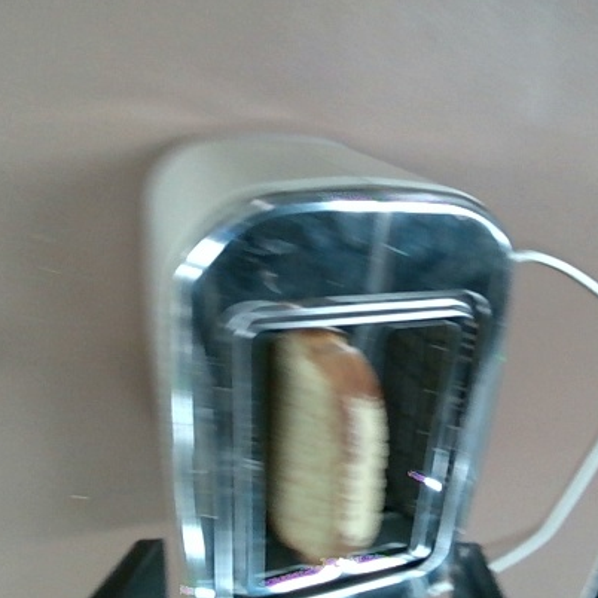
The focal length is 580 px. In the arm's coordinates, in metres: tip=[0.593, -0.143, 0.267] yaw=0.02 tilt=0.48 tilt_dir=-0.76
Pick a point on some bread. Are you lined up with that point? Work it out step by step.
Bread: pixel (329, 421)
Where the gripper would land: (246, 409)
Gap right in the image: about 0.027 m
Gap up in the image: about 0.004 m
Image right, in the arm's axes = (cos(yaw), sin(yaw)) = (cos(0.02), sin(0.02)) = (1.000, 0.020)
Image up, in the arm's axes = (-sin(yaw), cos(yaw)) = (-0.020, 1.000)
Move = gap right * image right + gap up * image up = 0.027 * (1.000, 0.020) + 0.004 * (-0.020, 1.000) = (0.027, 0.005) m
New position = tip + move = (0.593, -0.143) + (0.027, 0.005) = (0.620, -0.138) m
Distance to move = sqrt(0.027^2 + 0.005^2) = 0.027 m
Lined up (within 0.02 m)? 0.027 >= 0.02, so no
